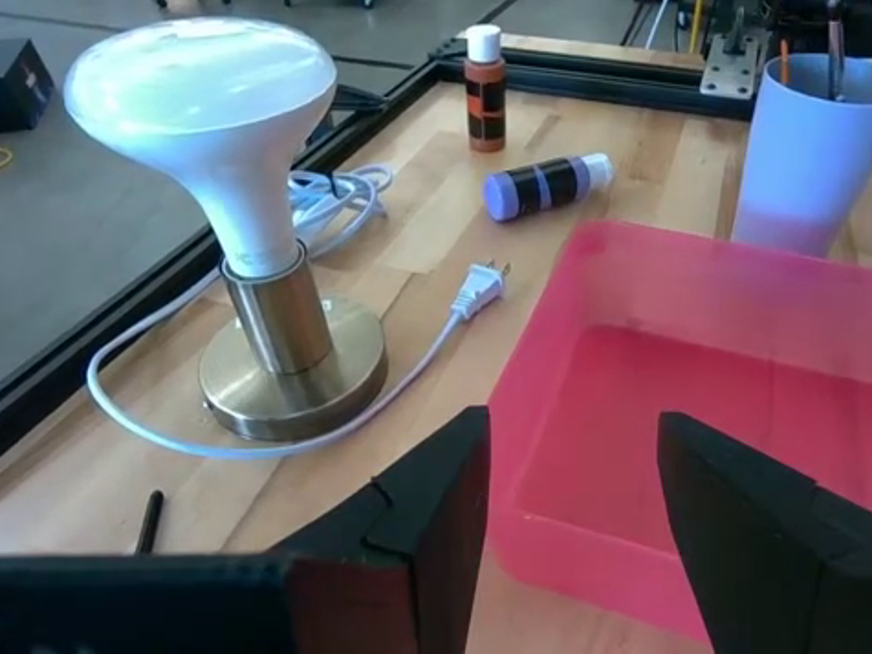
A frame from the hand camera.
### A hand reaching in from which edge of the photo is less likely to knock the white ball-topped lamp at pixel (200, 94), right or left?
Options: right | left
right

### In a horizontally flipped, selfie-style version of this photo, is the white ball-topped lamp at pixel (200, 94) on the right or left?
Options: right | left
right

